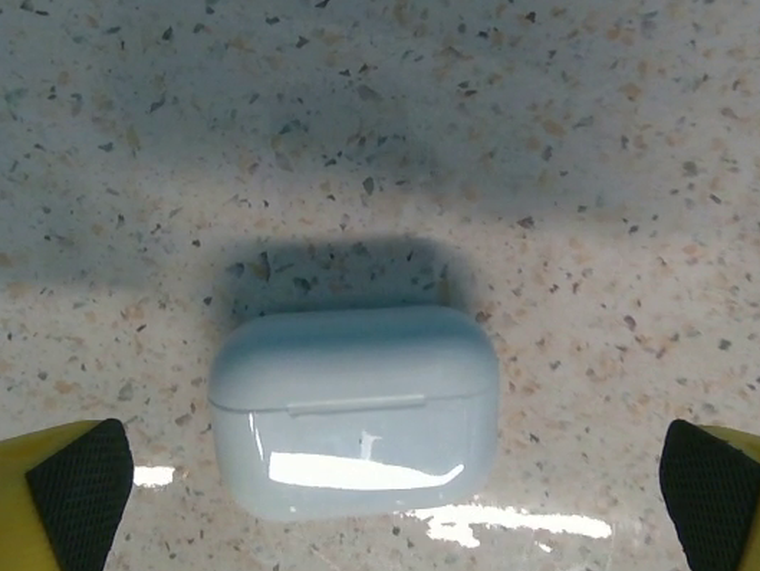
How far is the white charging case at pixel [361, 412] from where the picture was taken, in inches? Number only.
4.2
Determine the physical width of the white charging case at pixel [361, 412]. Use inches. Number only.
2.2
